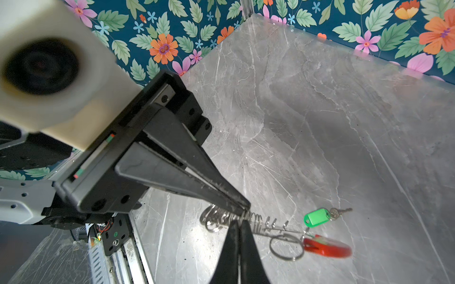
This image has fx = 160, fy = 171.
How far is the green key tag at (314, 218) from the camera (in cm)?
29.0
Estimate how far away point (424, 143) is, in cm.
30.5
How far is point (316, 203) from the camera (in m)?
0.312
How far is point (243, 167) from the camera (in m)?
0.384
